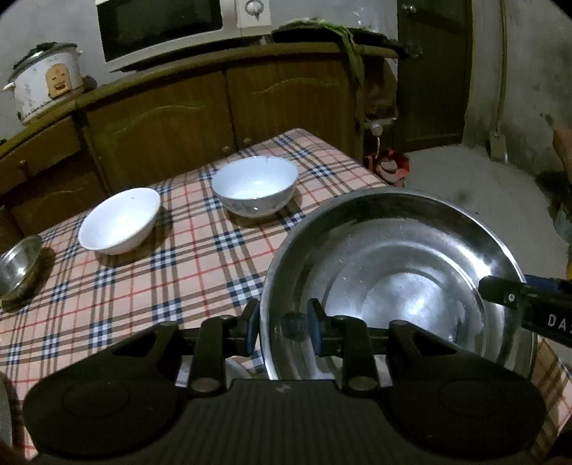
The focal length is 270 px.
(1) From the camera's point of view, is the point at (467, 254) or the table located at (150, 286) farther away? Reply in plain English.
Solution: The table located at (150, 286) is deeper.
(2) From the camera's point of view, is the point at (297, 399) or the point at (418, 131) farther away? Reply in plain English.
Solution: The point at (418, 131) is deeper.
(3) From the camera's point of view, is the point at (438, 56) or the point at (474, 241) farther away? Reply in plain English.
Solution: The point at (438, 56) is deeper.
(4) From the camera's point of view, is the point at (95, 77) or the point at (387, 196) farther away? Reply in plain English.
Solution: The point at (95, 77) is deeper.
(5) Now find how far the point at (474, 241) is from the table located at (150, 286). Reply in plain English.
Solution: I get 37.0 cm.
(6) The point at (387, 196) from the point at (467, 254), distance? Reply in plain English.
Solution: About 8.8 cm apart.
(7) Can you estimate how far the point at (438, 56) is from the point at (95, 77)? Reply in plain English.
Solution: ~188.0 cm
